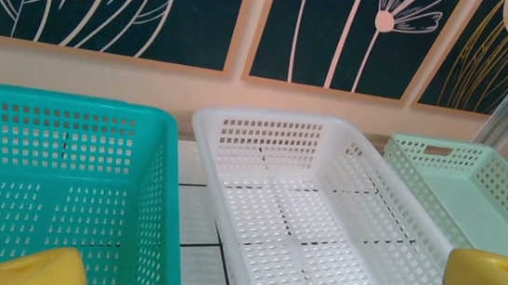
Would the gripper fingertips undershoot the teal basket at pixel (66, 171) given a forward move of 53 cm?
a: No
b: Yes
a
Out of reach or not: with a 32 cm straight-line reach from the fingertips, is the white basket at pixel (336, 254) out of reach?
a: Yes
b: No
a
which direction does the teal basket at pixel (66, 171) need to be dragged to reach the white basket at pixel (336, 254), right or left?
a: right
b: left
a
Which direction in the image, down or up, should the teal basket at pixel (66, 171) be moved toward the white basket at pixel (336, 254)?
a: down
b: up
a
